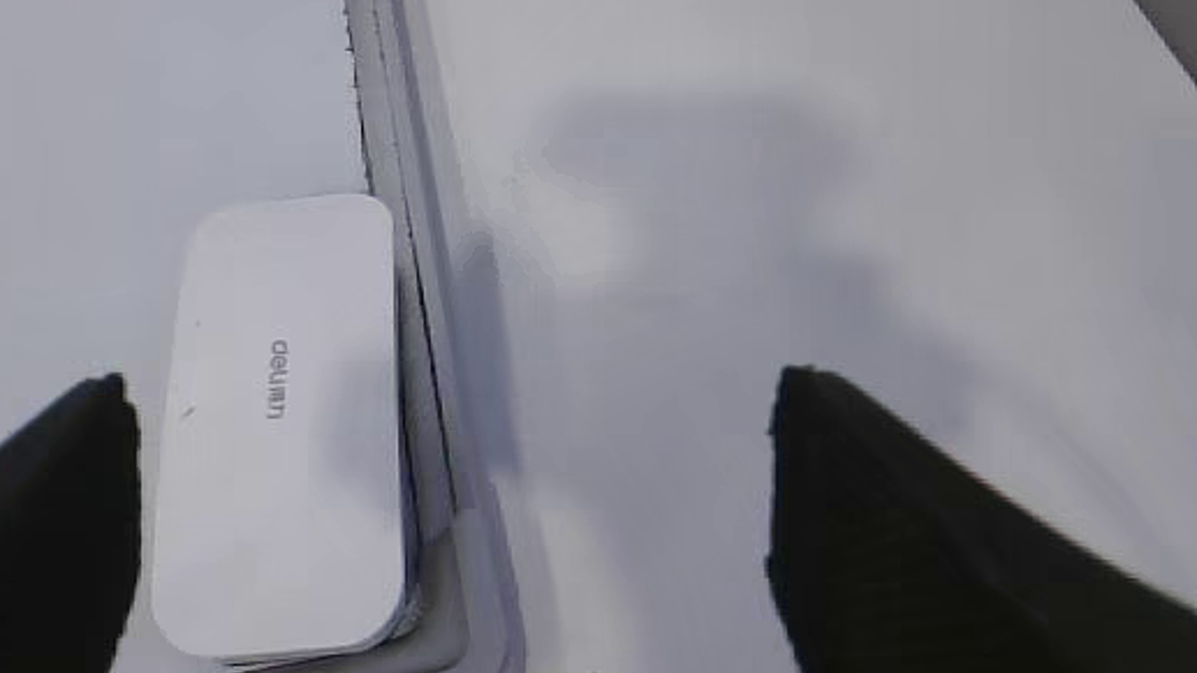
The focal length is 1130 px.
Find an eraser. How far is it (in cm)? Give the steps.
Position in the image: (288, 424)
Endpoints: (160, 436), (401, 424)
Apparent size = √((401 − 160)² + (436 − 424)²) = 241 px
Actual size ≈ 6.2 cm
Depth = focal length × actual size / apparent size = 1130 × 6.2 / 241 = 29.1 cm
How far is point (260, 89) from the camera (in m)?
0.398
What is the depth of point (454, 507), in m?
0.298
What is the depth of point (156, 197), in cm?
37.4
